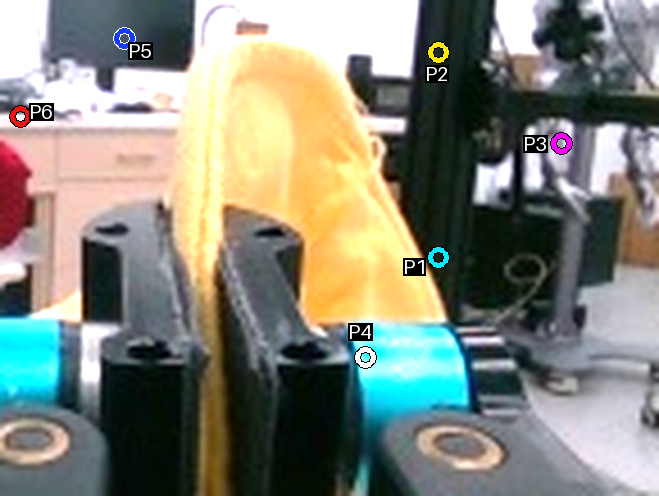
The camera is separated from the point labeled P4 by 0.09 m.
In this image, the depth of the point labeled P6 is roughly 2.85 m.
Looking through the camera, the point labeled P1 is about 1.56 m away.
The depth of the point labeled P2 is 1.50 m.
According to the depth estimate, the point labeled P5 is 3.49 m from the camera.
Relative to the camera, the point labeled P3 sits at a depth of 3.92 m.
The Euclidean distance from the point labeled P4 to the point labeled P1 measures 1.48 m.
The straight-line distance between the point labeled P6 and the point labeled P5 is 0.75 m.
